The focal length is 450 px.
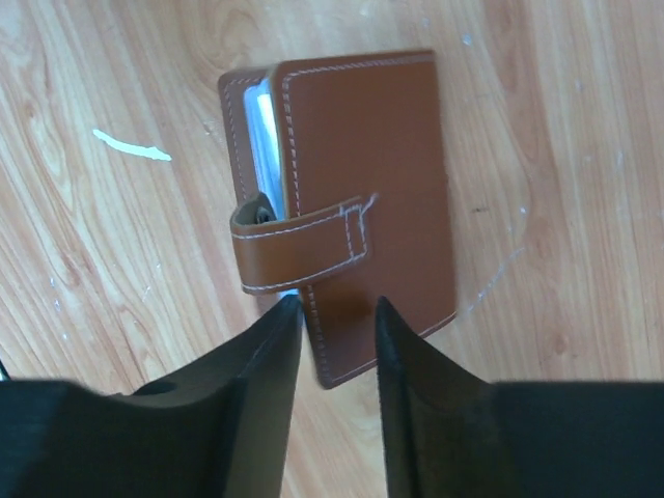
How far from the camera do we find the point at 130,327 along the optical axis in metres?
0.21

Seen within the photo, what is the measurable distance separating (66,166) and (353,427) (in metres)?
0.17

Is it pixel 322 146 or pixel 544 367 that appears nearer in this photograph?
pixel 322 146

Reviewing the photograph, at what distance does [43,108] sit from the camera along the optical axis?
18.9 centimetres

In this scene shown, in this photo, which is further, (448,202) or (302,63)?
(448,202)

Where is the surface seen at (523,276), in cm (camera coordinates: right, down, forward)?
(8.1, 1.2, 18.4)

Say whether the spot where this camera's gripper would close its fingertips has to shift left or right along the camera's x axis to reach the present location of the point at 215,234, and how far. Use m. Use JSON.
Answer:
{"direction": "left", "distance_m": 0.051}

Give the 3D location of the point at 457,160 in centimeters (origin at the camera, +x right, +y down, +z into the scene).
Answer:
(5.0, -3.5, 17.4)

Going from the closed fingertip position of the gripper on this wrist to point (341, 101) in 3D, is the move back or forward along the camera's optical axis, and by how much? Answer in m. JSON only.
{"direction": "back", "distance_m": 0.020}

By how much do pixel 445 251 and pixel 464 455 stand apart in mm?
134

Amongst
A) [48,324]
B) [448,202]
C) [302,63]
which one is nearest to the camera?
[302,63]

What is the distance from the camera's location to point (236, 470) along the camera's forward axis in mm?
68

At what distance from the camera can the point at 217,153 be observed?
0.18 meters

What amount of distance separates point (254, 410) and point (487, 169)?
5.29 inches

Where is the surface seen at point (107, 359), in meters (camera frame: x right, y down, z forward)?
(-0.108, 0.053, 0.220)

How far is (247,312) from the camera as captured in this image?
0.20 meters

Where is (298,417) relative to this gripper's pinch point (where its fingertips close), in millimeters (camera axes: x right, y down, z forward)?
(-17, 63, 68)

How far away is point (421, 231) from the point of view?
0.514 ft

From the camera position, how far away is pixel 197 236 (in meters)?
0.20

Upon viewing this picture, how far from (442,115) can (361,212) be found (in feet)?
0.20

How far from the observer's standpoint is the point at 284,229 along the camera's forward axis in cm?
12.3

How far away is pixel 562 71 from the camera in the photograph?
0.525ft

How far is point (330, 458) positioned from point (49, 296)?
0.509ft

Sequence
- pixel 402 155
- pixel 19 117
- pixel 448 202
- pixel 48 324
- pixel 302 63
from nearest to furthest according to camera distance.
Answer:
pixel 302 63, pixel 402 155, pixel 448 202, pixel 19 117, pixel 48 324

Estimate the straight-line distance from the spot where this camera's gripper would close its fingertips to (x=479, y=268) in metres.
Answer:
0.07

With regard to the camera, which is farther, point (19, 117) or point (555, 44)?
point (19, 117)
